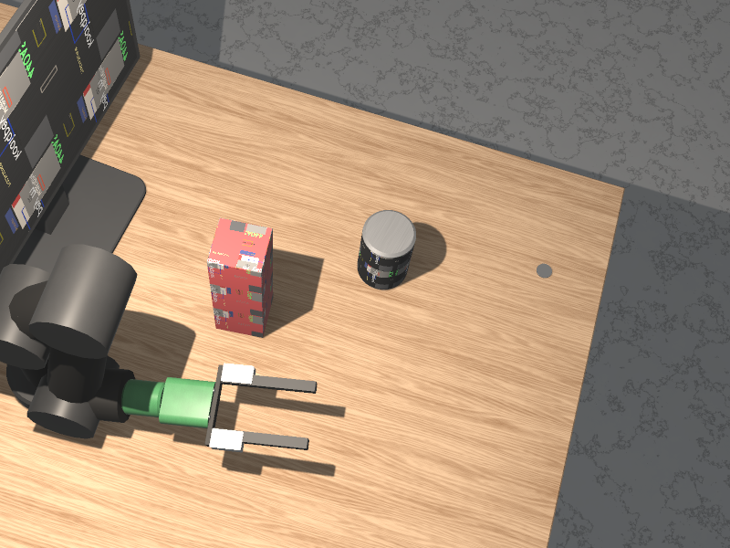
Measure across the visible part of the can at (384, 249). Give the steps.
True size ≈ 7.0 cm
Endpoints: (361, 243), (410, 256)
Size in the image = √((410 - 361)² + (256 - 243)²) = 51 px
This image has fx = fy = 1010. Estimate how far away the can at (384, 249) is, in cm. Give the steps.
Depth = focal length · true size / size in the image = 1010 · 7.0 / 51 = 138.6 cm
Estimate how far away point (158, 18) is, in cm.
277.2
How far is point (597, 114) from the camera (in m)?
2.75
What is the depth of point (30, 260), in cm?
142.7
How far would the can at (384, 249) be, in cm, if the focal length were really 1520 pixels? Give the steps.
Depth = focal length · true size / size in the image = 1520 · 7.0 / 51 = 208.6 cm
